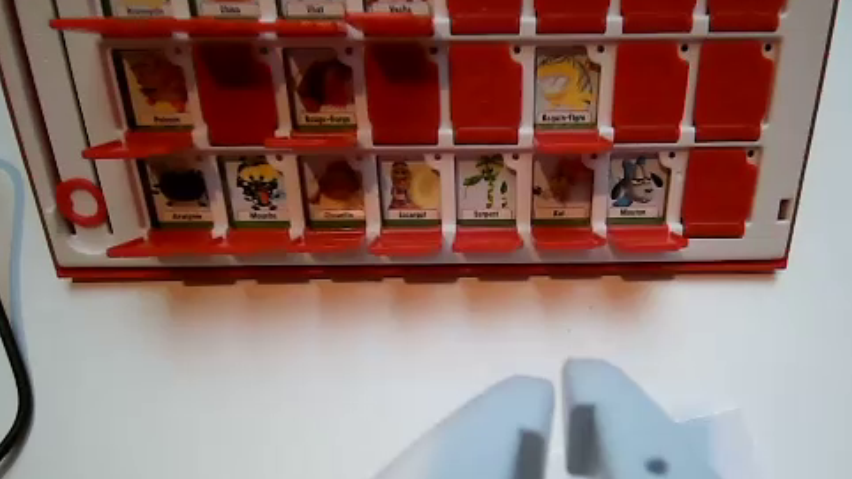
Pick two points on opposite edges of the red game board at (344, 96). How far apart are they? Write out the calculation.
Physical span ≈ 30.2 cm
Endpoints: (9, 96), (817, 96)
Apparent span = 817 - 9 = 808 px
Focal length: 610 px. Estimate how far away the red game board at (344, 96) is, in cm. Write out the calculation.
Distance from the camera = focal length * physical span / apparent span = 610 * 30.2 / 808 = 22.8 cm
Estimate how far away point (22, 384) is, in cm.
24.3
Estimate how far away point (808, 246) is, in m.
0.277
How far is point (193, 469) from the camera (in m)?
0.233
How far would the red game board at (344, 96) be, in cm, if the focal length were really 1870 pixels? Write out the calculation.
Distance from the camera = focal length * physical span / apparent span = 1870 * 30.2 / 808 = 69.9 cm
